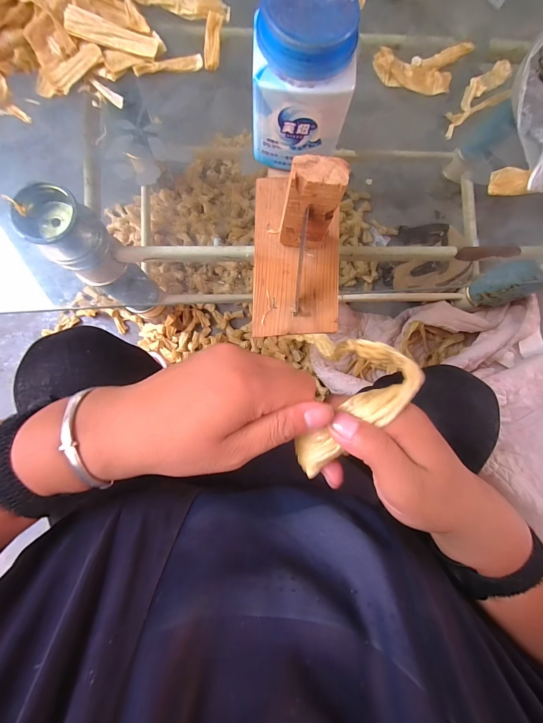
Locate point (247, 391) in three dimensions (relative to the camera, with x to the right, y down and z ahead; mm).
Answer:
(-12, 16, 158)

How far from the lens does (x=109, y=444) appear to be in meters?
0.163

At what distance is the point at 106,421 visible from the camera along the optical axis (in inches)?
6.57

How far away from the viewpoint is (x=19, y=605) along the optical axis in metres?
0.160

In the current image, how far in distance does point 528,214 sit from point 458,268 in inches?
6.65

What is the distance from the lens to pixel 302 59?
229 millimetres

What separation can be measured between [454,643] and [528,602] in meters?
0.080

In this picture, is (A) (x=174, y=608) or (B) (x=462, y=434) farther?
(B) (x=462, y=434)

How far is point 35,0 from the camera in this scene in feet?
1.048

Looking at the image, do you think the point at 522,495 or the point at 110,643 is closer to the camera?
the point at 110,643

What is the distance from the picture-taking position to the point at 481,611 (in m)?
0.223

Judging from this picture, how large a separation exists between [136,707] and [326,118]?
1.325 ft

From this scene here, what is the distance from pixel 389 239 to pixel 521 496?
2.183 ft

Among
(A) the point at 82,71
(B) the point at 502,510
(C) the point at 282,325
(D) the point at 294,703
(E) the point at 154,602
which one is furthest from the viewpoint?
(A) the point at 82,71

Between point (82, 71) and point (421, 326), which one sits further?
point (421, 326)

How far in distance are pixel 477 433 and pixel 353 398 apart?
0.269 meters

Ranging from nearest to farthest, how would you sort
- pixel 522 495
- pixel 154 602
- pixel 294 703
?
1. pixel 294 703
2. pixel 154 602
3. pixel 522 495

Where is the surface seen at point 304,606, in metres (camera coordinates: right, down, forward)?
(0.020, 0.145, 0.179)

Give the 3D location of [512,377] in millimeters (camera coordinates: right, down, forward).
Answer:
(532, 36, 670)

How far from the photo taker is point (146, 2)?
13.74 inches

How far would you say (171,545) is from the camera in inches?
7.45

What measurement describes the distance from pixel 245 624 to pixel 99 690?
0.070 metres

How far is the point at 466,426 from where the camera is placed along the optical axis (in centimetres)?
37.2
